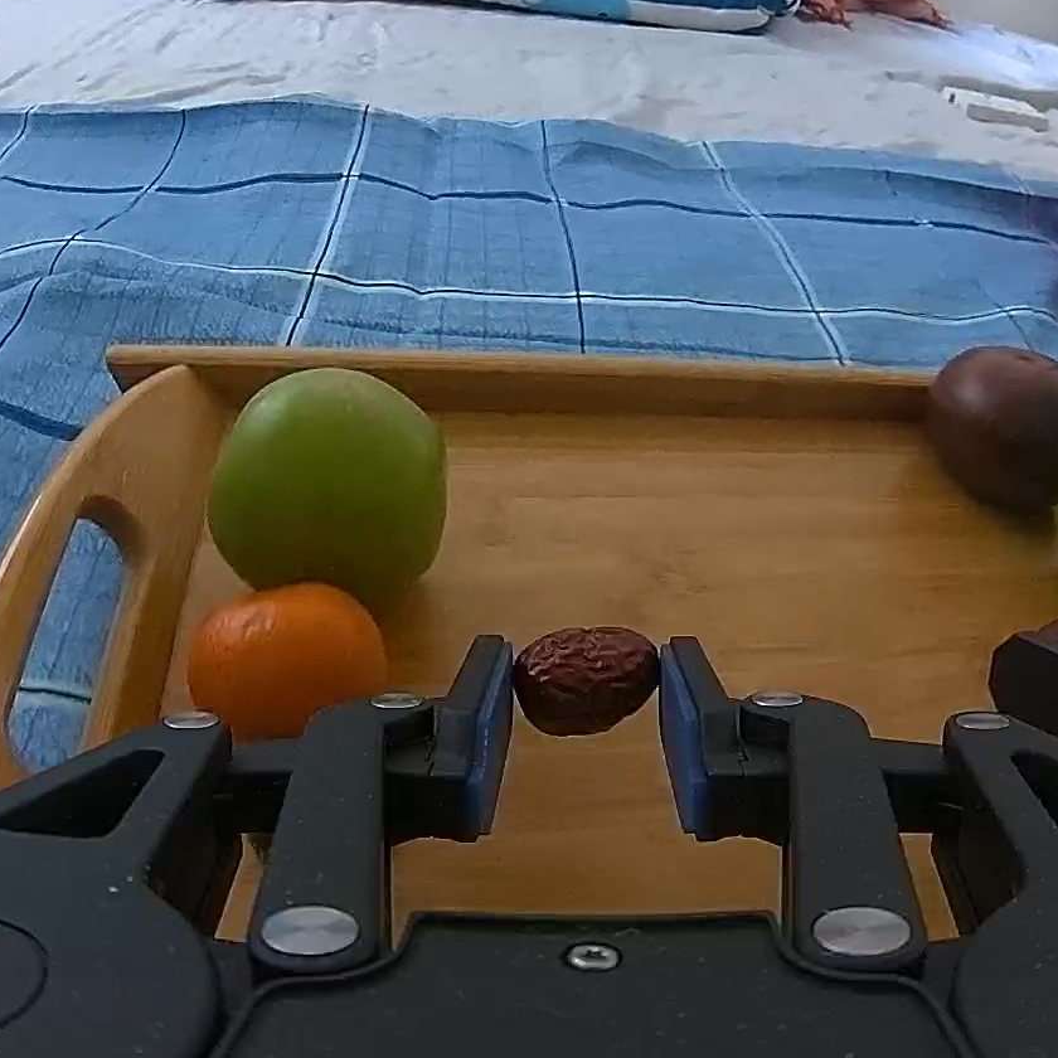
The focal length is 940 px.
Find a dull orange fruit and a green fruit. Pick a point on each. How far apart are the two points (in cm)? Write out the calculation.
Dull orange fruit: pixel (291, 651), depth ~ 17.3 cm
Green fruit: pixel (326, 481), depth ~ 20.3 cm
Gap in the image plane ~ 3.2 cm
Depth gap = 20.3 - 17.3 = 3.0 cm
Straight-line distance = sqrt(gap in the image plane**2 + depth gap**2) = sqrt(3.2**2 + 3.0**2) = 4.4 cm
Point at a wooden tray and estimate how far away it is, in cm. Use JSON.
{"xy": [781, 515], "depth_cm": 28.6}
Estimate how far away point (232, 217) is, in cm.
41.8
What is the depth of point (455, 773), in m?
0.095
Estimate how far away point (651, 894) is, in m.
0.179
